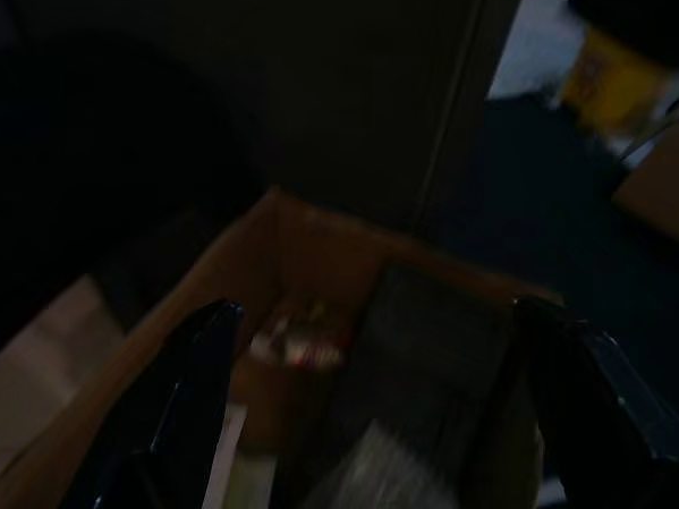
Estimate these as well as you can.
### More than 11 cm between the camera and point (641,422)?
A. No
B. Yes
A.

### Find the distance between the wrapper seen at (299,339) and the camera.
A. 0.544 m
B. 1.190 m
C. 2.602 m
A.

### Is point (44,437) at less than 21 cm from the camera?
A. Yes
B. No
B.

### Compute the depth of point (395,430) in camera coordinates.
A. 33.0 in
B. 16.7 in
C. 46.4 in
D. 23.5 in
B.

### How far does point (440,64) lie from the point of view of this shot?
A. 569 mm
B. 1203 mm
A.

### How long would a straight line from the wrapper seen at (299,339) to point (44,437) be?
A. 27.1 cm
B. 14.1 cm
A.

